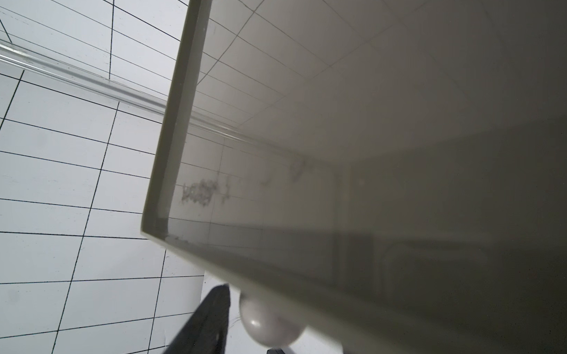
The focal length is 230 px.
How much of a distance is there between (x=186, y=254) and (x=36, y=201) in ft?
1.87

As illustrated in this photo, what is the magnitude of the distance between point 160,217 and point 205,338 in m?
0.10

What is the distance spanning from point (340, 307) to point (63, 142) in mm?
653

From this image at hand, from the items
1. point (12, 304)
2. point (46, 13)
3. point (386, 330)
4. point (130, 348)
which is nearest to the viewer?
point (386, 330)

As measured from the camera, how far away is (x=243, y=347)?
409 mm

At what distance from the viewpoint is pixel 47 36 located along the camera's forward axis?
417 millimetres

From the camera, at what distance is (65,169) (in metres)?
0.49

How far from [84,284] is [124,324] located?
115 millimetres

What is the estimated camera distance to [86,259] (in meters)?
0.49

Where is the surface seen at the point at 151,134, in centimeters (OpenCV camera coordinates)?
(-34.0, -10.4, 59.7)

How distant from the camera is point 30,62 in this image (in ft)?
1.49

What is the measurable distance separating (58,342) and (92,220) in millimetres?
212

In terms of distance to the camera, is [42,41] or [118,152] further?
[118,152]

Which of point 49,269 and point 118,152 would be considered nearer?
point 49,269

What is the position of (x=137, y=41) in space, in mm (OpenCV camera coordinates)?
(-264, -230, 412)

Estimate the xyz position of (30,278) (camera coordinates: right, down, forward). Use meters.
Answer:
(-0.471, 0.176, 0.444)

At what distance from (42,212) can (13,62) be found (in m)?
0.28

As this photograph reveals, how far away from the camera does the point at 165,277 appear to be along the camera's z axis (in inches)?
22.67

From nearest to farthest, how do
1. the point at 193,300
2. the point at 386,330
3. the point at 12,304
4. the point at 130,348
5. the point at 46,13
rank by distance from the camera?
the point at 386,330, the point at 46,13, the point at 12,304, the point at 130,348, the point at 193,300

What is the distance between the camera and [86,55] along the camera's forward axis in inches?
17.99

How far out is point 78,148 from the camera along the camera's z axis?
0.51 meters

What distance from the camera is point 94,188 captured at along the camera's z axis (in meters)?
0.52

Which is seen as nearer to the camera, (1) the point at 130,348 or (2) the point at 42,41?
(2) the point at 42,41
